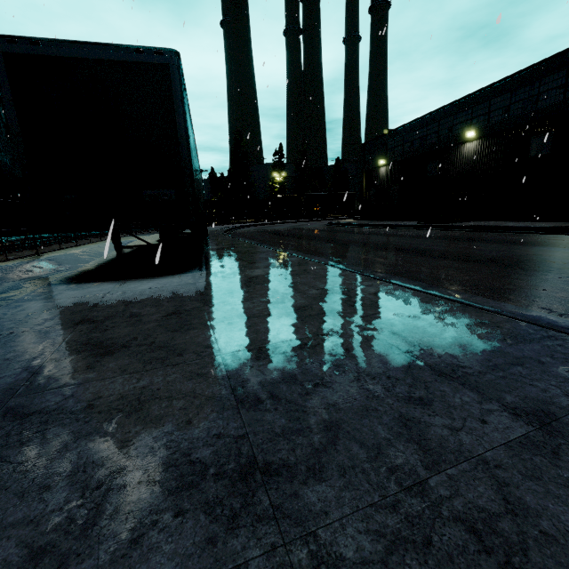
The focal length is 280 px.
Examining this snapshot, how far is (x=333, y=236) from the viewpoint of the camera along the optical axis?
15.5 meters

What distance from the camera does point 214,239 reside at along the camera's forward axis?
1420 centimetres

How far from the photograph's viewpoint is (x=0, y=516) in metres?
1.01

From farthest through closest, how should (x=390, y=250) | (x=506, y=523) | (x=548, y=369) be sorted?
(x=390, y=250) → (x=548, y=369) → (x=506, y=523)

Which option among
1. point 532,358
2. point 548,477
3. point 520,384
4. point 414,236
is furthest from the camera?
point 414,236

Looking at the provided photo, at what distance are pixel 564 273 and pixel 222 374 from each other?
6.40m

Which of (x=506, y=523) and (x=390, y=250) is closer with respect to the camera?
(x=506, y=523)

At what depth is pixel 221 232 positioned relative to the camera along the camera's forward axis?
2066 centimetres

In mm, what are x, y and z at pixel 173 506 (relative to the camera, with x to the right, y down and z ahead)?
(-396, 793, 1017)

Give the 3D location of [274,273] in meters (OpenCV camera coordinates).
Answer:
(-0.18, -0.20, 5.07)

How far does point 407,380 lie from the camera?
1.70 meters

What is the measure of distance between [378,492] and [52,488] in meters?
1.25

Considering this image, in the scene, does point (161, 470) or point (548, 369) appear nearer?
point (161, 470)

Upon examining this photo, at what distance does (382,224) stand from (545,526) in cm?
2186

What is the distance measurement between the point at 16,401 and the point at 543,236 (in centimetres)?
1511

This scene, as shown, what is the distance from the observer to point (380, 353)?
2.03 m

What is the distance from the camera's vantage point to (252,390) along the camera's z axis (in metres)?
1.67

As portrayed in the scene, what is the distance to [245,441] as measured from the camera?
1295mm

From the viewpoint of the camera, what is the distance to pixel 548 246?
27.2 feet

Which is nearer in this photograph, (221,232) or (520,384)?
(520,384)

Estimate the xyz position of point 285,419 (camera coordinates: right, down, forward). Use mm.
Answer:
(7, 674, 1424)

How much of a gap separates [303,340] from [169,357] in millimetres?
1037

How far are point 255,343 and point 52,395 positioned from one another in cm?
132
